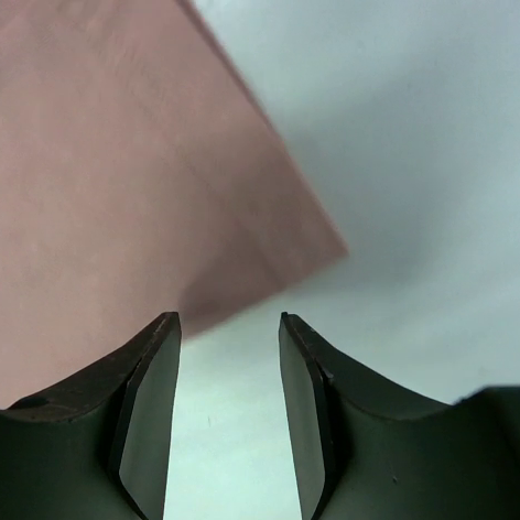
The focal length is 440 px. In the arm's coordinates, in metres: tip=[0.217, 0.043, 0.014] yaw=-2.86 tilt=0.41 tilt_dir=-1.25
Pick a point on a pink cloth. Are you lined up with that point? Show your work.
Pink cloth: at (85, 179)
Where the gripper would land: (228, 303)
Gap right in the picture ≈ -0.047 m
Gap up in the picture ≈ 0.047 m
Picture right, in the arm's axes = (cos(yaw), sin(yaw)) = (cos(-2.86), sin(-2.86)) = (-0.961, -0.278)
Picture up, in the arm's axes = (-sin(yaw), cos(yaw)) = (0.278, -0.961)
Move = gap right × picture right + gap up × picture up = -0.047 × (-0.961, -0.278) + 0.047 × (0.278, -0.961) = (0.058, -0.032) m
Goal = tip + move = (0.217, 0.043) + (0.058, -0.032) = (0.275, 0.011) m
Distance to move = √(0.058² + (-0.032)²) = 0.066 m
Lined up (within 0.02 m)? 0.066 ≥ 0.02, so no
